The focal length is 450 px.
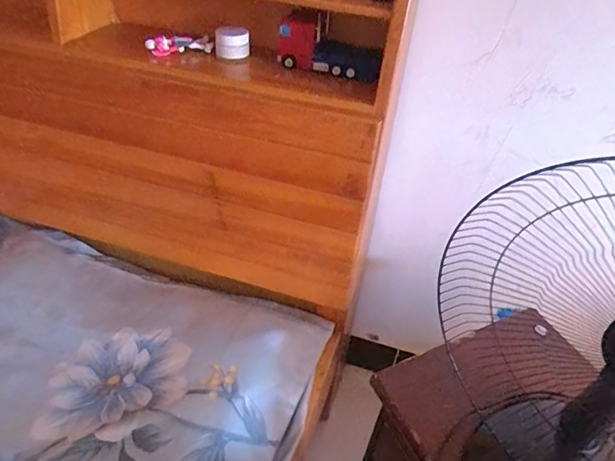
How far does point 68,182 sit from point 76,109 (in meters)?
0.15

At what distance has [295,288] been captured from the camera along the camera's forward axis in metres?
0.81

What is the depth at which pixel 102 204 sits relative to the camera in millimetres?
854

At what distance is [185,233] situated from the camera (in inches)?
32.64

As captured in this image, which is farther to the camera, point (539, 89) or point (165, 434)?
point (539, 89)

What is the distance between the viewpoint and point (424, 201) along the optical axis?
2.847 feet

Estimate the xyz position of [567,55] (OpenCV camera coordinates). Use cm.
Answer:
(38.0, -25.6, 65.9)

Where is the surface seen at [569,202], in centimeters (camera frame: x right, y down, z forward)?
(22.0, -2.3, 37.5)

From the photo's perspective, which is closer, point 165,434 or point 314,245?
point 165,434

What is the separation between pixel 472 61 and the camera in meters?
0.70

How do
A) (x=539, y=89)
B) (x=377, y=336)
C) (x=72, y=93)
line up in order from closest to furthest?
1. (x=539, y=89)
2. (x=72, y=93)
3. (x=377, y=336)

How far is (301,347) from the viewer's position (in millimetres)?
762

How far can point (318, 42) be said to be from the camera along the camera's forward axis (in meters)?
0.68

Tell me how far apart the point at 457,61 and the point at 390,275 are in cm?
47.5

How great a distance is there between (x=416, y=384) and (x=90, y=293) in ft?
1.89

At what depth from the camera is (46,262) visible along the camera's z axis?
84.7 cm

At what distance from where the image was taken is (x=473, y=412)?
612mm

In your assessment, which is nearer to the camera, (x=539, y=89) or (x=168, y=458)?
(x=168, y=458)

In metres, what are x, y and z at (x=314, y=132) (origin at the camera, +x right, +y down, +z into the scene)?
(0.010, -0.140, 0.644)

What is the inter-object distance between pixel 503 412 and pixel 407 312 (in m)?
0.43

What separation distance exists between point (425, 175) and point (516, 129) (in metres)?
0.17

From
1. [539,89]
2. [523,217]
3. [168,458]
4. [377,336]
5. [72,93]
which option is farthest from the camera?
[377,336]

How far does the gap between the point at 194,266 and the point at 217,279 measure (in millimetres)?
52
